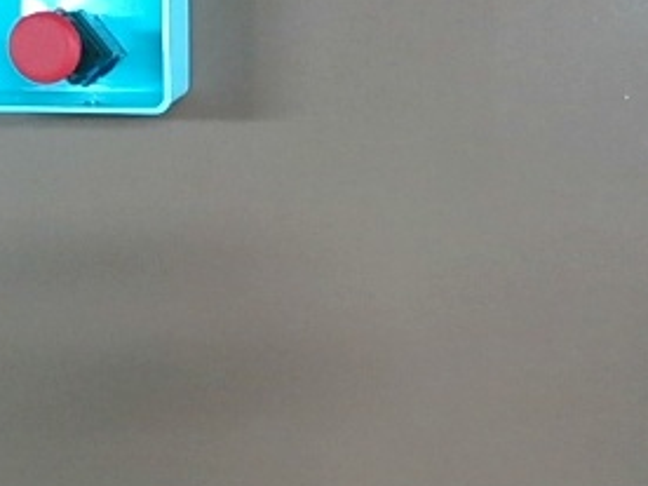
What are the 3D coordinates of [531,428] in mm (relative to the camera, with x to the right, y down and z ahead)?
(132, 117, 577)

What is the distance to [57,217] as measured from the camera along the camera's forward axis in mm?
580

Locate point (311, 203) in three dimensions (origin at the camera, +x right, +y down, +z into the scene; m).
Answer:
(-0.007, -0.025, 0.564)

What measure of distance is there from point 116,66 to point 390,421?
0.917ft

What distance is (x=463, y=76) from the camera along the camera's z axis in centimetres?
54.1

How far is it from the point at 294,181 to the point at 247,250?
5.2 centimetres

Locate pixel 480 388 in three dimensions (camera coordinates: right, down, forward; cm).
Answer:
(9.9, 9.1, 57.6)

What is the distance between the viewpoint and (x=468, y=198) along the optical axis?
0.55 m

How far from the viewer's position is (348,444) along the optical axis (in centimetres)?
59.0

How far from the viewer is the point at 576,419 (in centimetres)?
57.4

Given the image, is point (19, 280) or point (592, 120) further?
point (19, 280)

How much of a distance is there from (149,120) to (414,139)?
16.3 cm

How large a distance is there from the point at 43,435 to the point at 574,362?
1.126 feet

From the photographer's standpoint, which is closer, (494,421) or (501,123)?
(501,123)

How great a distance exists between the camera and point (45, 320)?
0.59m

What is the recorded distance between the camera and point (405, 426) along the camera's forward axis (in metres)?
0.58

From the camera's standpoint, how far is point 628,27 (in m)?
0.53

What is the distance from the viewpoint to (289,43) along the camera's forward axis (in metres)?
0.55

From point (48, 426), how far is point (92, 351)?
60mm

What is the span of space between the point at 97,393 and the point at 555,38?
0.36m

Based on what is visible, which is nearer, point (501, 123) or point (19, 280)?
point (501, 123)
